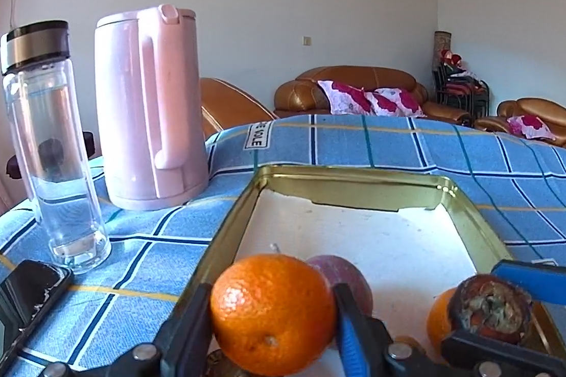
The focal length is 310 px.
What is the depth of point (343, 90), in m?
2.387
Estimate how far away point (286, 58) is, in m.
2.613
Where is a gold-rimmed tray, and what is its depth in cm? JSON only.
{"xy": [413, 233], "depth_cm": 27.0}
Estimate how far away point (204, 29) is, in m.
2.135
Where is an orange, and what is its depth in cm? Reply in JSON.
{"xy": [271, 305], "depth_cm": 9.5}
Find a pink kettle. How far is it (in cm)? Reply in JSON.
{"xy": [146, 63], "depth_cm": 25.8}
